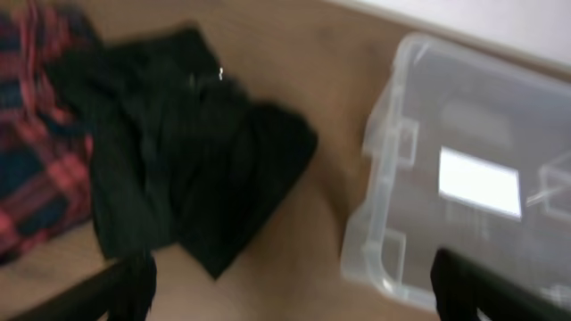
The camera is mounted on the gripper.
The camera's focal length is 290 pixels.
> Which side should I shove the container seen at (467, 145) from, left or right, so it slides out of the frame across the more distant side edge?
Right
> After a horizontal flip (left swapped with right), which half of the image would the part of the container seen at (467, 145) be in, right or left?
Left
